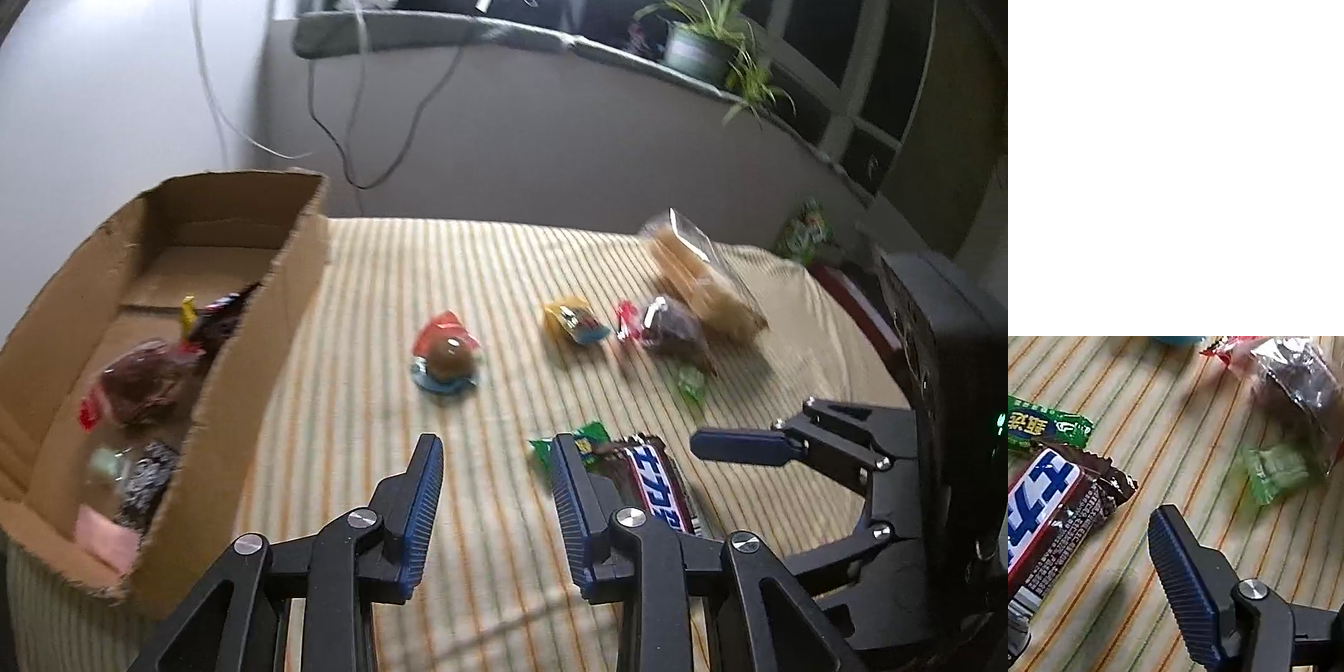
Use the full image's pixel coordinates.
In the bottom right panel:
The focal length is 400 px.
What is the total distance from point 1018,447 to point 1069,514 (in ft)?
0.136

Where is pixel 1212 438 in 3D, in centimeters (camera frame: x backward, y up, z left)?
(-16.8, 2.7, -1.6)

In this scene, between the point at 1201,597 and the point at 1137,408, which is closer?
the point at 1201,597

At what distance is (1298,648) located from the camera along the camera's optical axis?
0.082m

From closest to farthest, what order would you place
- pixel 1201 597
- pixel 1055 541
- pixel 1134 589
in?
pixel 1201 597
pixel 1055 541
pixel 1134 589

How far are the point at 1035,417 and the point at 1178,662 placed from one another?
10.7cm

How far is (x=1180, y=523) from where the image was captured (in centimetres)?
11.1

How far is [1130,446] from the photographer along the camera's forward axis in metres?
0.156

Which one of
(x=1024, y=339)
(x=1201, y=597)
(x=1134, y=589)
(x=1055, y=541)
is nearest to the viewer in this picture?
(x=1201, y=597)

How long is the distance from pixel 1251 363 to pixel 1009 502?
112 millimetres

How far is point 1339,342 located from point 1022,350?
0.181 m

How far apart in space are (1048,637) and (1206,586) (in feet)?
0.210

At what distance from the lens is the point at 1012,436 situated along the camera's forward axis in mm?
139

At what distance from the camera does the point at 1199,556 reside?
0.322 feet

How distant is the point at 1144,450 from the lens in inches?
6.20

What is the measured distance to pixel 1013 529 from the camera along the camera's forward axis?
0.112 metres

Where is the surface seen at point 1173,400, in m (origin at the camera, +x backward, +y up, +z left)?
(-0.169, 0.044, 0.000)

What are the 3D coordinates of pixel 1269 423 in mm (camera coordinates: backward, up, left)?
(-178, 34, -44)

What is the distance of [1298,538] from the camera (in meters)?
0.162

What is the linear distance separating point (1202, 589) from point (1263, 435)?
0.104 metres

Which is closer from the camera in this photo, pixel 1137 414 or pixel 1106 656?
pixel 1106 656

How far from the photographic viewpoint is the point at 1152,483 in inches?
6.04

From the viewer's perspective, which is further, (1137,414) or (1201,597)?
(1137,414)
